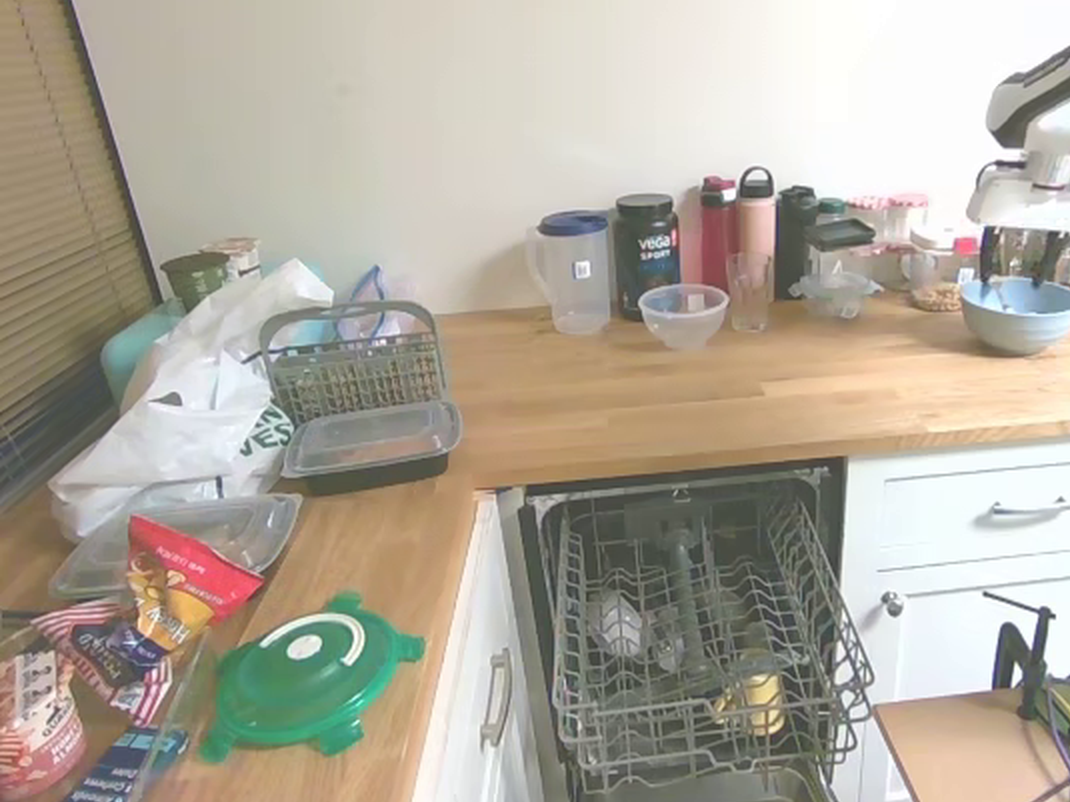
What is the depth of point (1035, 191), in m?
1.16
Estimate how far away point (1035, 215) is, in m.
1.17
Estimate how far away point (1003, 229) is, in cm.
118.8
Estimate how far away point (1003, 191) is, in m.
1.16
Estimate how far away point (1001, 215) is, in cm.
116.9
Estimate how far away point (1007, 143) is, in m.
1.04
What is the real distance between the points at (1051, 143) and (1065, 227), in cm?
21.1
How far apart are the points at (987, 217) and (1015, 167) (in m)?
0.08
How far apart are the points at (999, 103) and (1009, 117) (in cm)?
3.0
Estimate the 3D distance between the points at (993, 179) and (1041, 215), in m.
0.10
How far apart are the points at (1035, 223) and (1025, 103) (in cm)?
26.3
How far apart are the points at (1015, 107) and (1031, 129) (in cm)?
3.8
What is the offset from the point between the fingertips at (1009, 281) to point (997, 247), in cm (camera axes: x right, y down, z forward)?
-3.8, -4.8, -4.2
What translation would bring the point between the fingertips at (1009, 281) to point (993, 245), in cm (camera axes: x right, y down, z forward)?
-4.5, -5.1, -4.4
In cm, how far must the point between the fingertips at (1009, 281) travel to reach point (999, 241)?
8.2
